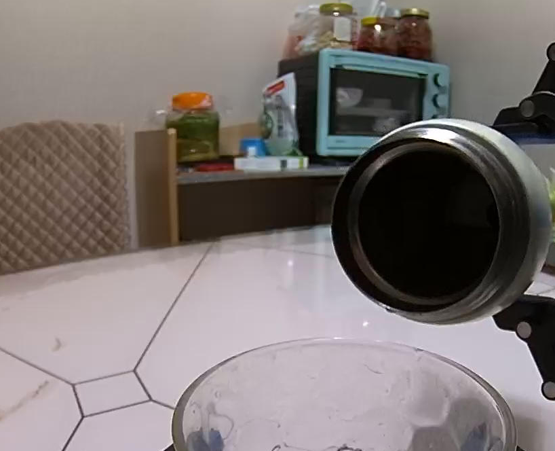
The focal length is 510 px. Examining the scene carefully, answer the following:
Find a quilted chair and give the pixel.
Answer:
[47,193]

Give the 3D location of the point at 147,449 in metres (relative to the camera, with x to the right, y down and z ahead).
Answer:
(-0.069, 0.111, 0.238)

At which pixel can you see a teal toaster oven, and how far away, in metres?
(383, 101), 1.391 metres

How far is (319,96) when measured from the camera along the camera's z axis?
1274 millimetres

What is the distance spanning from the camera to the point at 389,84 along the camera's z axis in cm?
136.8

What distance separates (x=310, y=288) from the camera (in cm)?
49.3

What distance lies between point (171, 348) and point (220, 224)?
1093mm

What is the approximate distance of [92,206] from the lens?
120.9 cm

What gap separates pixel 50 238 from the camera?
1.152 meters

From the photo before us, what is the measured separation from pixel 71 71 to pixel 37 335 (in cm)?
107.1

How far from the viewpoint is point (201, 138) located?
1291 millimetres

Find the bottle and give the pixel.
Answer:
(444, 220)

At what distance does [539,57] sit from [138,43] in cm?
105.4

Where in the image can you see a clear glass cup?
(342, 444)

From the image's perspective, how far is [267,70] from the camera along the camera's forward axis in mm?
1499

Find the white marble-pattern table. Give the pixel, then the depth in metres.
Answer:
(3, 342), 0.371 metres

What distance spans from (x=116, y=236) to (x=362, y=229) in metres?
1.175

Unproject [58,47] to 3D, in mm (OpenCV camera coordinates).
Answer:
(-590, -491, 1229)

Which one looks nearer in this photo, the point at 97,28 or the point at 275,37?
the point at 97,28

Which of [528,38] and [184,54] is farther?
[184,54]

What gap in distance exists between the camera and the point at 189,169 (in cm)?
116.7

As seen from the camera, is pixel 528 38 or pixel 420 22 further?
pixel 420 22
